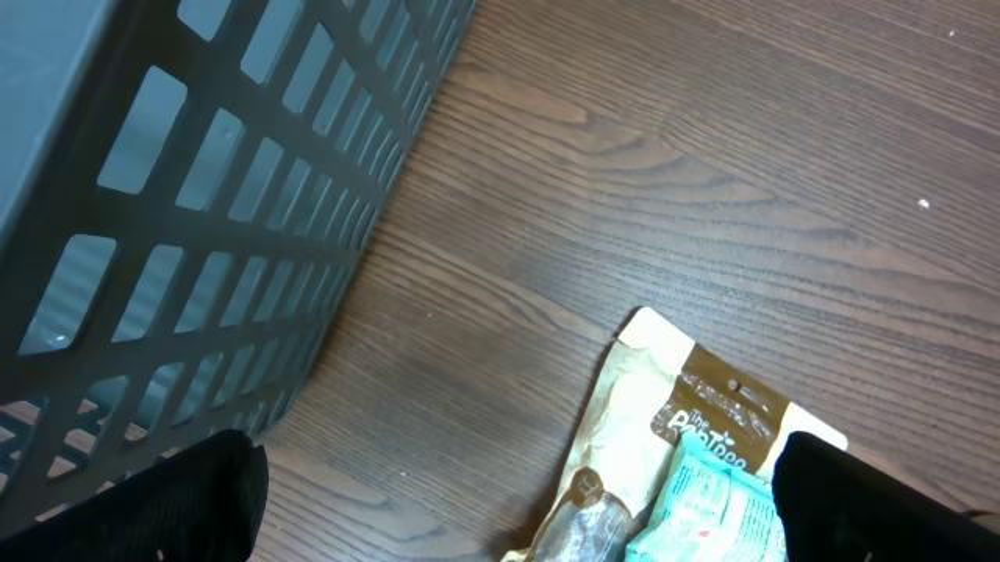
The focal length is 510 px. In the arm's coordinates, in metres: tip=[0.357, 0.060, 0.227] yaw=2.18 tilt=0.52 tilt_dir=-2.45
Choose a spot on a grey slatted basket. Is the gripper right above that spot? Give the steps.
Grey slatted basket: pixel (227, 244)
Where the gripper would land: (516, 357)
Gap right in the picture ≈ -0.090 m
Gap up in the picture ≈ 0.048 m
Picture right, in the arm's axes = (cos(yaw), sin(yaw)) = (cos(2.18), sin(2.18)) = (-0.572, 0.820)
Picture up, in the arm's axes = (-sin(yaw), cos(yaw)) = (-0.820, -0.572)
Move = gap right × picture right + gap up × picture up = -0.090 × (-0.572, 0.820) + 0.048 × (-0.820, -0.572) = (0.012, -0.101) m
Goal = tip + move = (0.357, 0.060) + (0.012, -0.101) = (0.369, -0.041) m
Distance to move = √(0.012² + (-0.101)²) = 0.102 m
Lined up (within 0.02 m)? 0.102 ≥ 0.02, so no
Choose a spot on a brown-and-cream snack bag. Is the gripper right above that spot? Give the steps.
Brown-and-cream snack bag: pixel (672, 391)
Where the gripper would land: (516, 357)
Gap right in the picture ≈ 0.095 m
Gap up in the picture ≈ -0.018 m
Picture right, in the arm's axes = (cos(yaw), sin(yaw)) = (cos(2.18), sin(2.18)) = (-0.572, 0.820)
Picture up, in the arm's axes = (-sin(yaw), cos(yaw)) = (-0.820, -0.572)
Move = gap right × picture right + gap up × picture up = 0.095 × (-0.572, 0.820) + (-0.018) × (-0.820, -0.572) = (-0.040, 0.088) m
Goal = tip + move = (0.357, 0.060) + (-0.040, 0.088) = (0.317, 0.148) m
Distance to move = √((-0.040)² + 0.088²) = 0.097 m
Lined up (within 0.02 m)? 0.097 ≥ 0.02, so no
